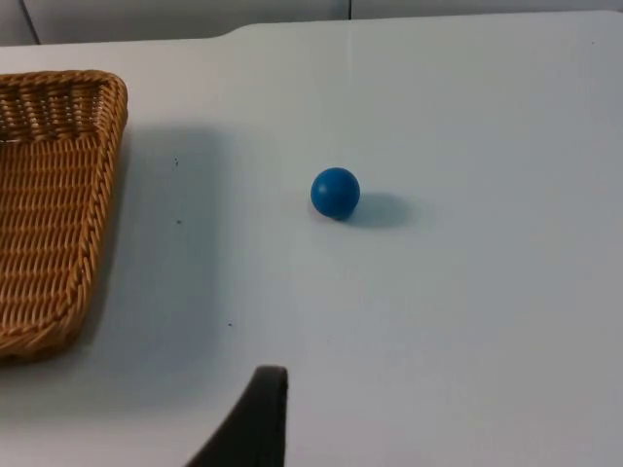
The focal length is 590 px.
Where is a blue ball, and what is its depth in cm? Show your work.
Location: (335, 192)
Endpoints: (324, 215), (347, 169)
Apparent size = sqrt((347 - 324)^2 + (215 - 169)^2) = 51 px
Physical size ≈ 4.5 cm
Distance = focal length * physical size / apparent size = 590 * 4.5 / 51 = 52.1 cm
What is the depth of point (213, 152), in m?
0.591
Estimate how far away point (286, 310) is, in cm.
46.6
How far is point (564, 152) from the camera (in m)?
0.582
